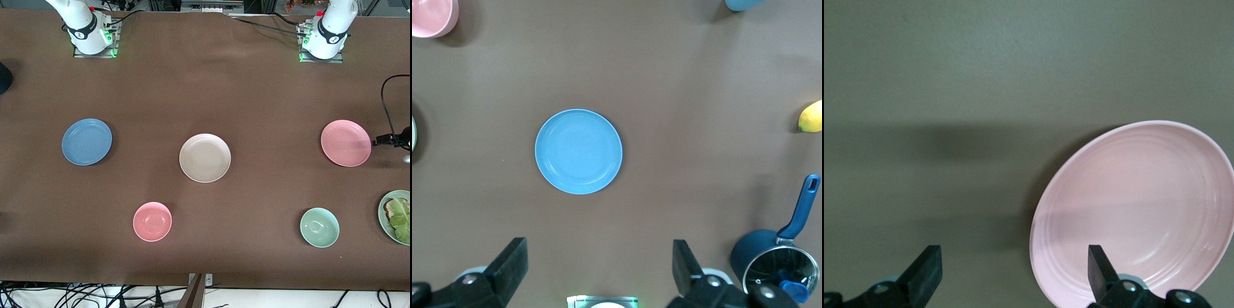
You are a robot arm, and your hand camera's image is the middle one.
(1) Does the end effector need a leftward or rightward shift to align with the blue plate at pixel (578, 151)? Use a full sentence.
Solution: The side of the gripper that the blue plate at pixel (578, 151) is on is the left.
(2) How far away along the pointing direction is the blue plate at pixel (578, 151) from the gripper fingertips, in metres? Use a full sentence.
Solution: In the gripper's forward direction, the gap from the tips to the blue plate at pixel (578, 151) measures 0.429 m.
